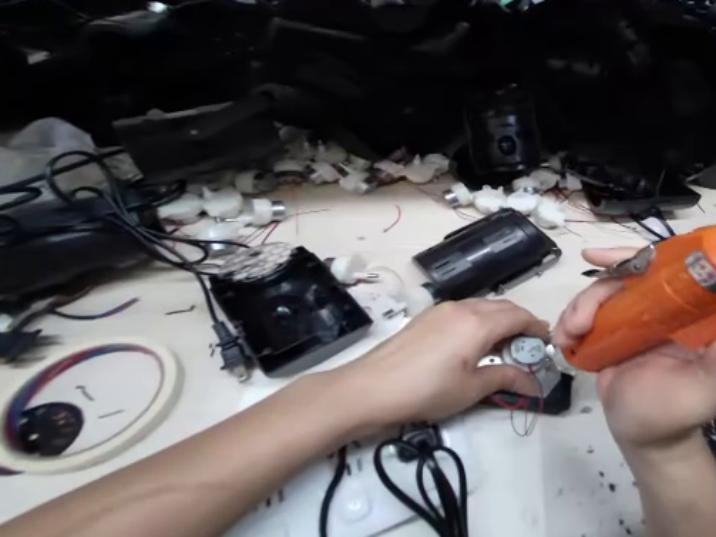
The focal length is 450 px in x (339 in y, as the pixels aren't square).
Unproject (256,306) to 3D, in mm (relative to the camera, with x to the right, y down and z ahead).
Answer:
(-72, 34, 440)

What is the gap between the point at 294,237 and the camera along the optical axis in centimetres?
46.7

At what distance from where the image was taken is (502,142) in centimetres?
47.0

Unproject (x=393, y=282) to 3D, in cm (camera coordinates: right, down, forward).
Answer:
(3.3, 1.6, 43.1)

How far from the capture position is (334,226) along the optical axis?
1.539 feet

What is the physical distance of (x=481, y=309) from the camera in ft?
1.030

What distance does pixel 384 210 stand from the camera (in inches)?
18.81

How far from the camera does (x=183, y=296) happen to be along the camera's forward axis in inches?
17.96

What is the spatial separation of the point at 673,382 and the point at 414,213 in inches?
13.28

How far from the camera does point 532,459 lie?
34.2 centimetres

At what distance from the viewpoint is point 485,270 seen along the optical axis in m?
0.398

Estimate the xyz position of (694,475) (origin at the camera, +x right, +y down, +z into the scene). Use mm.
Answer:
(154, 129, 213)

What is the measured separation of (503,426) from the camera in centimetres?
34.9
